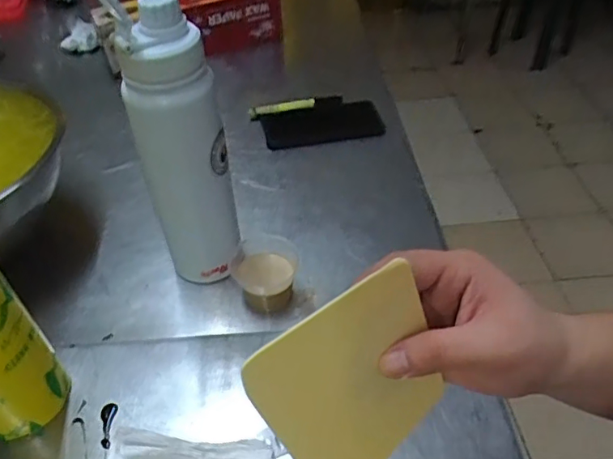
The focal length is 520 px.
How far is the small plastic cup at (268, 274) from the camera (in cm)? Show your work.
Edge pixels: (263, 234), (263, 313)
Actual span ≈ 8.2 cm
Apparent span = 313 − 234 = 79 px
Depth = focal length × actual span / apparent span = 520 × 8.2 / 79 = 54.0 cm
